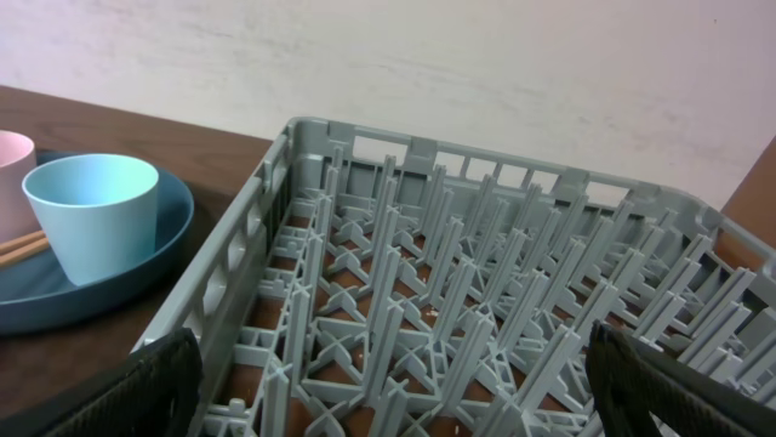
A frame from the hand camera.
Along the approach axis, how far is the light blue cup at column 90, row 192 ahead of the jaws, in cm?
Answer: ~19.8 centimetres
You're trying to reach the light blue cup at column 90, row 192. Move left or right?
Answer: Left
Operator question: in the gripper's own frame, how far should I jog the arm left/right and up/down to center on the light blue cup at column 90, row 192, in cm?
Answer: 22.0 centimetres to the left, 3.3 centimetres down
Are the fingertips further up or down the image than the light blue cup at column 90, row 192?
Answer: Down
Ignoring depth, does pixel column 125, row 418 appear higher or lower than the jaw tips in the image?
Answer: Lower
